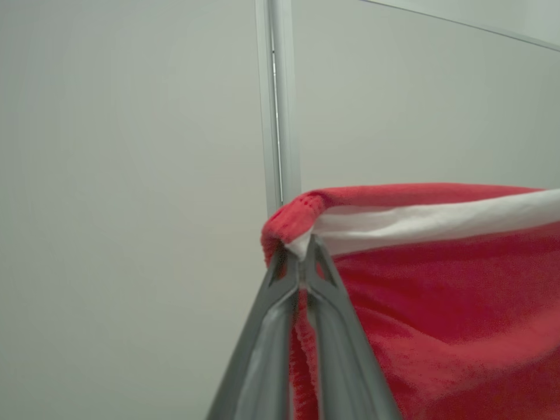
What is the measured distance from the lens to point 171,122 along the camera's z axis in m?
0.51

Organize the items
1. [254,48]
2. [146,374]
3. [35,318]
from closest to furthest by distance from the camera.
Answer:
1. [35,318]
2. [146,374]
3. [254,48]

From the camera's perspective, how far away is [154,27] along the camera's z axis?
0.50 metres

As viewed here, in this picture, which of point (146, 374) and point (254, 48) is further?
point (254, 48)

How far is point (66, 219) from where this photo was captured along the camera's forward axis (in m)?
0.46

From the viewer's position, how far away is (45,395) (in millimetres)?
437

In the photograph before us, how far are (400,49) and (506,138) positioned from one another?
364 mm

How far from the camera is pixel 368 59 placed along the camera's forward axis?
0.59 m

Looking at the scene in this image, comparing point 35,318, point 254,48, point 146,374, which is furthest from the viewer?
point 254,48

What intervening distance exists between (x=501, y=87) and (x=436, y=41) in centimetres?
22.3

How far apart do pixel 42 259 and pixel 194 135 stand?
0.30 metres

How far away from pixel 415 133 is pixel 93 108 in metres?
0.61

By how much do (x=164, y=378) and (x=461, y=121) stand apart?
2.700 feet

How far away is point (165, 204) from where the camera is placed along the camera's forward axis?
0.50m

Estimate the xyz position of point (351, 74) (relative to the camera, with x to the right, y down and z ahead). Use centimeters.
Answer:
(14.7, -27.9, 58.4)

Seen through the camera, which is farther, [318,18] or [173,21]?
[318,18]

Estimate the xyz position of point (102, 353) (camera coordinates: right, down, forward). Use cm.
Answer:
(-28.4, 23.1, 46.4)

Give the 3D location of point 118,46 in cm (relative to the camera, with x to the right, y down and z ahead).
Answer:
(-26.1, -26.4, 48.7)

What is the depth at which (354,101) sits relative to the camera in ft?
1.93

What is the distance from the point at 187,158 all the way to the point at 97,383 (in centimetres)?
39.4

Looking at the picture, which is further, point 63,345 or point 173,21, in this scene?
point 173,21

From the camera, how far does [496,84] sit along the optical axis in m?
0.67

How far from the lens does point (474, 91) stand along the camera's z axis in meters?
0.66
